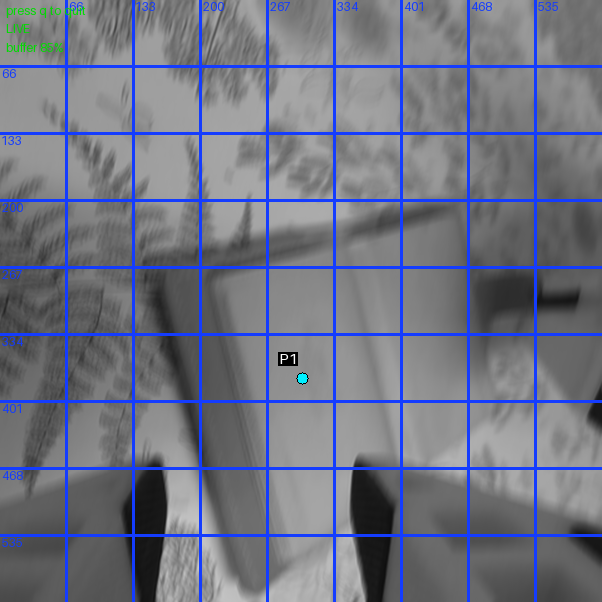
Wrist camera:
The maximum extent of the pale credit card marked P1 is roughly 93 millimetres.
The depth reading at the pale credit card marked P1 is 161 millimetres.
